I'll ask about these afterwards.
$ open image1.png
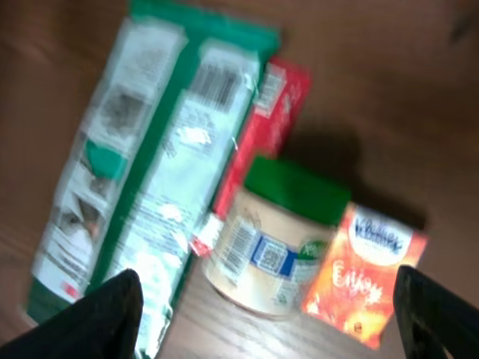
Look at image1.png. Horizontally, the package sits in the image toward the right.
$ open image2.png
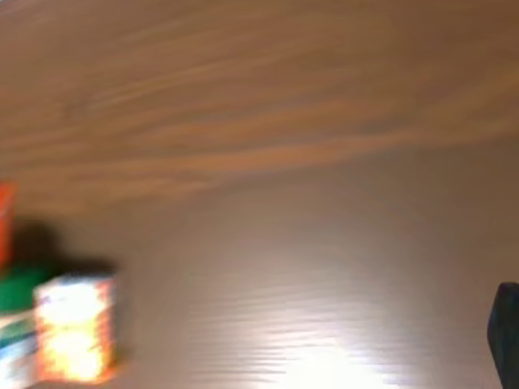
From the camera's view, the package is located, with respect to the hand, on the left.
